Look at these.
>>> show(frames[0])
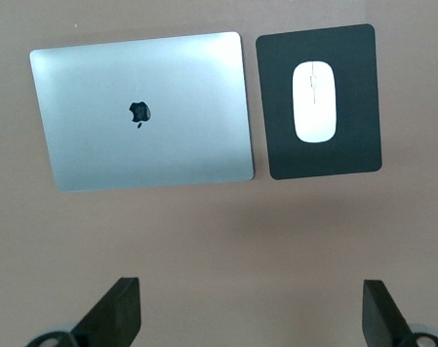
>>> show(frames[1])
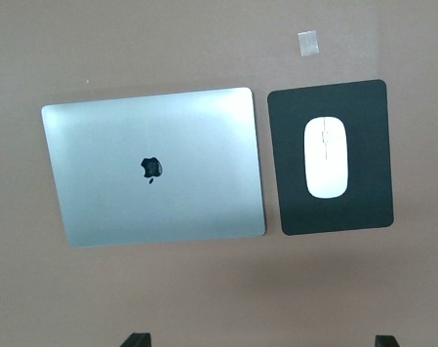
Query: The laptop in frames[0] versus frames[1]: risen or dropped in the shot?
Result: risen
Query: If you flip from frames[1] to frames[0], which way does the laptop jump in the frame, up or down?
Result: up
